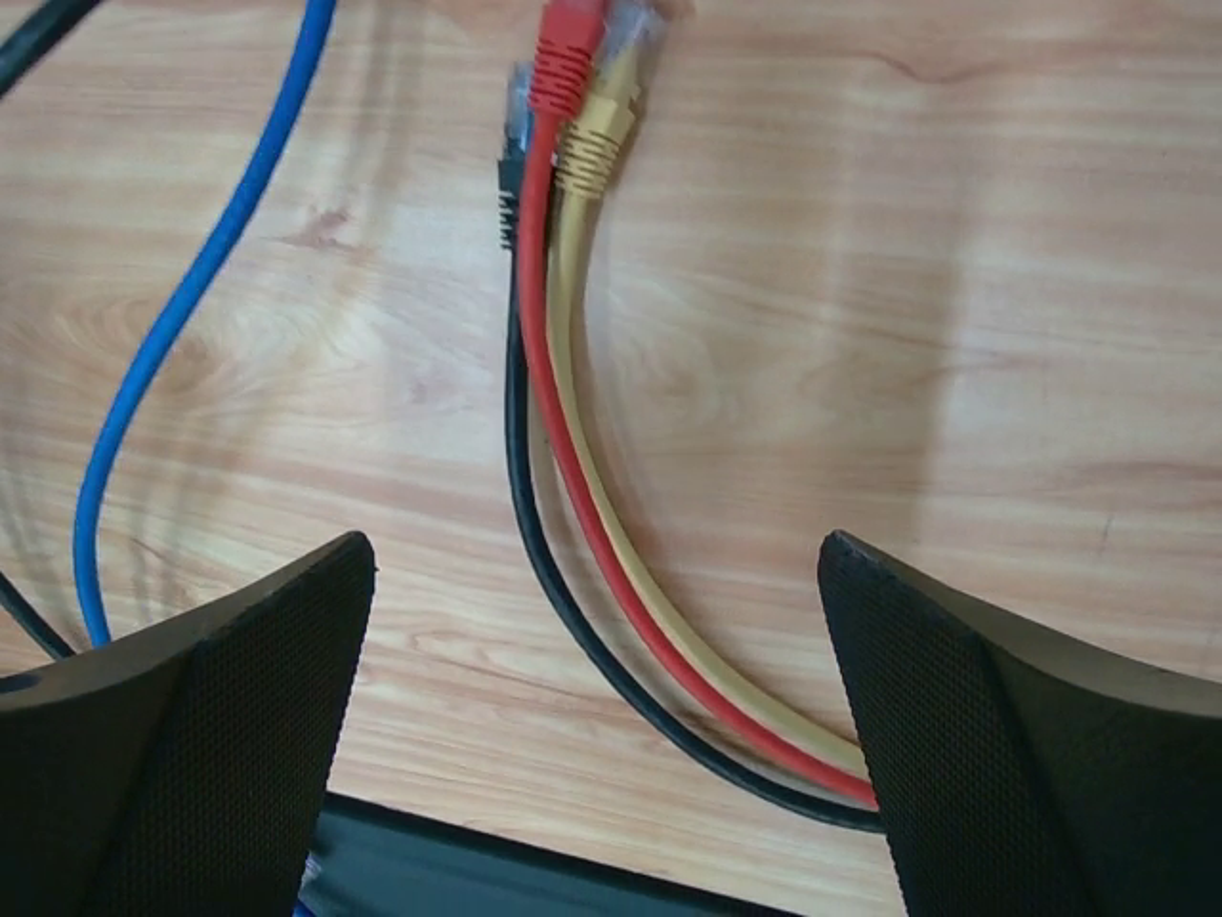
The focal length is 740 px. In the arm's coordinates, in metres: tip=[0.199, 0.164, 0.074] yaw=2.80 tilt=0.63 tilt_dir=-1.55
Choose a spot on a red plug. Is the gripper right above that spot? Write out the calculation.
Red plug: pixel (569, 29)
Where the gripper would land: (655, 467)
Offset right in the image ≈ -0.018 m
Offset up in the image ≈ 0.107 m
Image right, in the arm's axes = (cos(yaw), sin(yaw)) = (cos(2.80), sin(2.80)) = (-0.942, 0.335)
Image up, in the arm's axes = (-sin(yaw), cos(yaw)) = (-0.335, -0.942)
Move = offset right × image right + offset up × image up = -0.018 × (-0.942, 0.335) + 0.107 × (-0.335, -0.942) = (-0.019, -0.107) m
Goal = tip + move = (0.199, 0.164) + (-0.019, -0.107) = (0.180, 0.057) m
Length of the move = √((-0.019)² + (-0.107)²) = 0.109 m
Lined up (within 0.02 m)? 0.109 ≥ 0.02, so no
